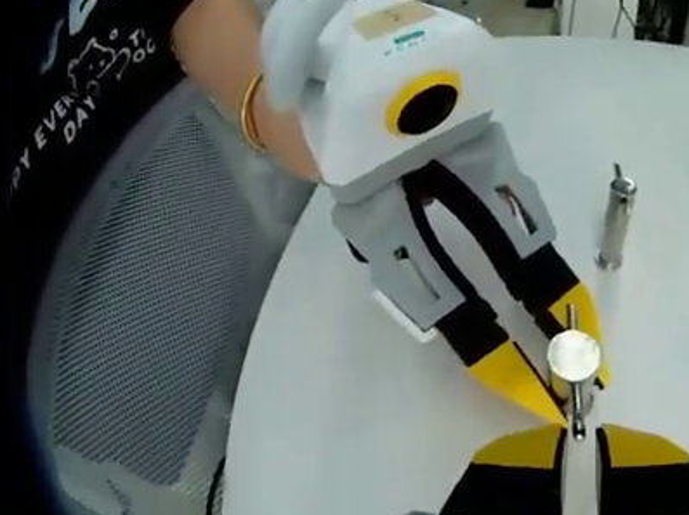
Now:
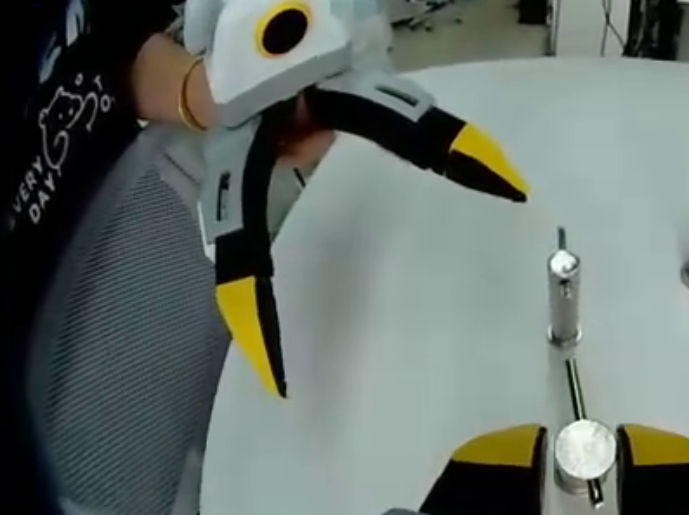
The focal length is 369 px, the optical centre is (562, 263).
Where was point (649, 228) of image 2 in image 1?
[674, 182]
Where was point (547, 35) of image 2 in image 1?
[556, 18]
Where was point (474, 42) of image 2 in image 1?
[482, 23]
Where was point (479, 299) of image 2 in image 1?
hidden
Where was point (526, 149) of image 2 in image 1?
[561, 114]
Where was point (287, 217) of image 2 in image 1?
hidden
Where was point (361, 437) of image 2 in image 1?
[419, 354]
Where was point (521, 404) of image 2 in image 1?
hidden
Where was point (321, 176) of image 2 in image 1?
hidden
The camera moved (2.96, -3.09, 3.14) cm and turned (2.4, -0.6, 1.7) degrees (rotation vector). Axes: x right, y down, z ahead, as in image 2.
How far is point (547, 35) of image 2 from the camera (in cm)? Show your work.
In image 1: (556, 18)
Lens distortion: too large to triangulate
Depth ≈ 274.2 cm
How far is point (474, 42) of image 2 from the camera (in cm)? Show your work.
In image 1: (482, 23)
Lens distortion: too large to triangulate
Depth ≈ 266.9 cm
